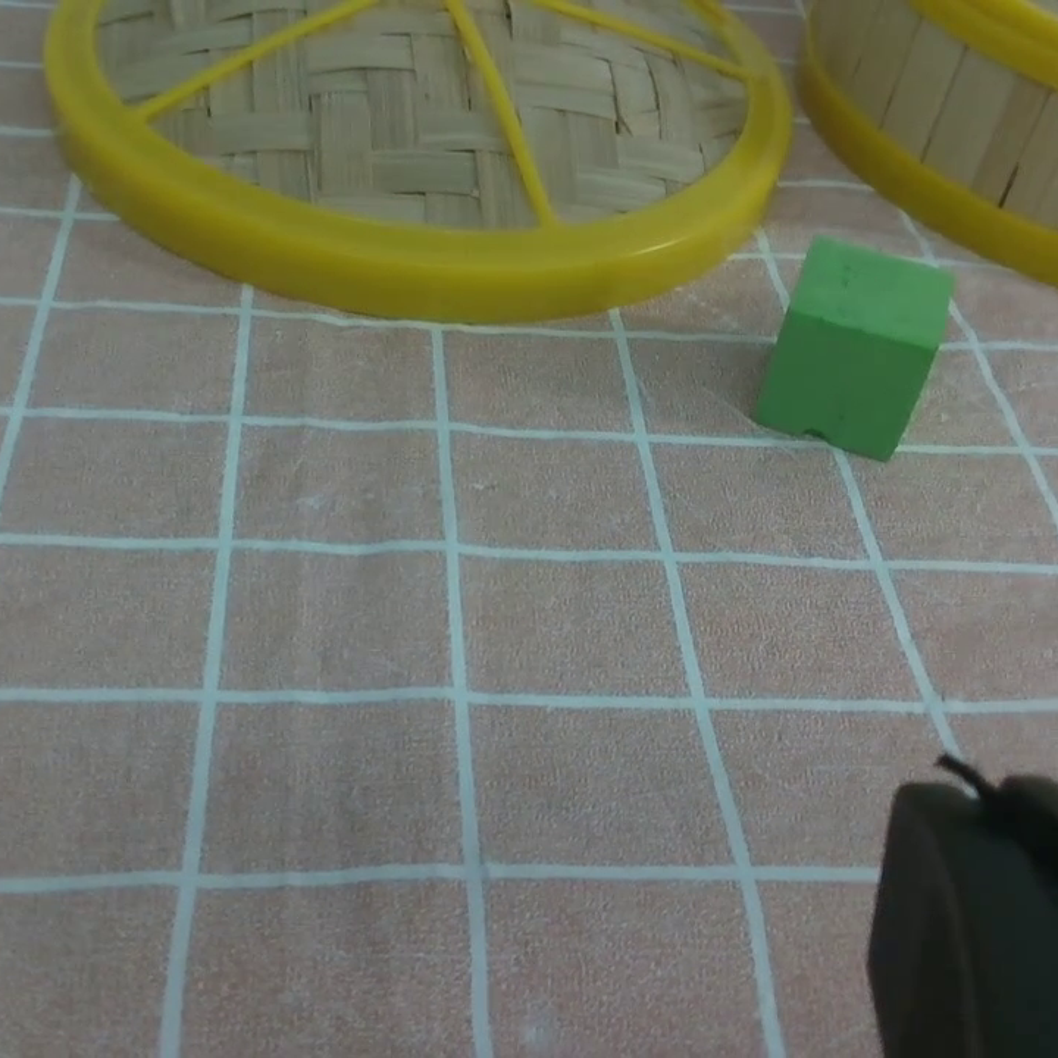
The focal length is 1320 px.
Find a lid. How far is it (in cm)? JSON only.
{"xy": [406, 250], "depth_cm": 33.2}
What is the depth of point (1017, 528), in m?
0.311
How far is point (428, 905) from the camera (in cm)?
22.5
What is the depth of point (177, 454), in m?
0.296
